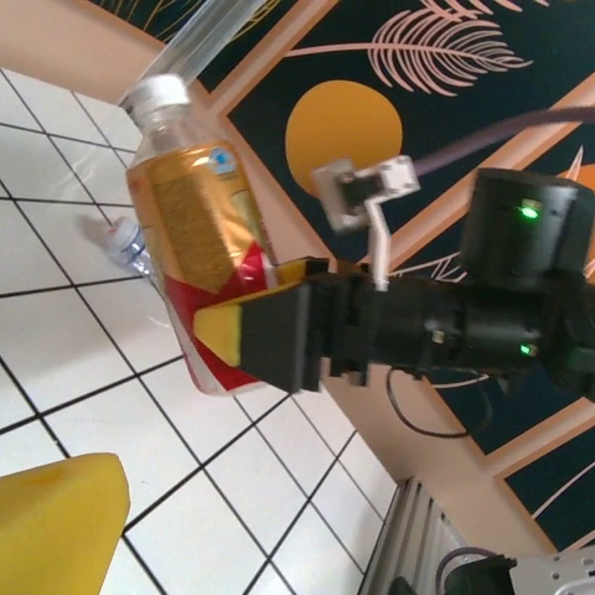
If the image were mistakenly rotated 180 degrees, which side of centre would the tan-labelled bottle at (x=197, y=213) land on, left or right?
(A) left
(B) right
B

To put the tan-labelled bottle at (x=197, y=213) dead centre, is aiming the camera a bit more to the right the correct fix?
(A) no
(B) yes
A

